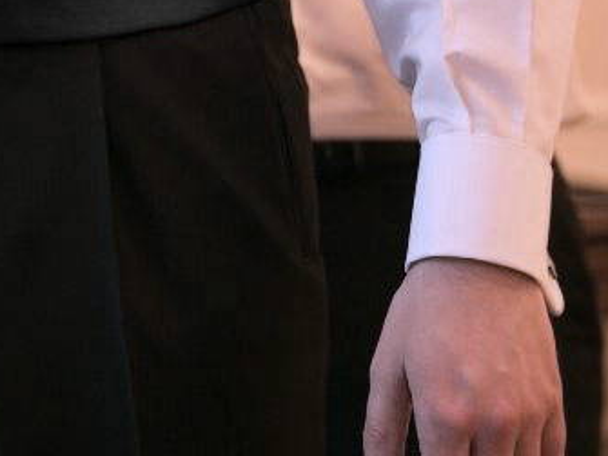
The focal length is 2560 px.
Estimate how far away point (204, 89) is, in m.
1.502
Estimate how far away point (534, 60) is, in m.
1.474
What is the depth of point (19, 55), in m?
1.484
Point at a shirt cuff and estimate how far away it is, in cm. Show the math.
Position in the image: (485, 206)
Edge pixels: (421, 146), (563, 297)
Apparent span = sqrt((563 - 421)^2 + (297 - 146)^2) = 207 px
Actual span ≈ 11.7 cm
Depth = focal length * actual span / apparent span = 2560 * 11.7 / 207 = 144.7 cm
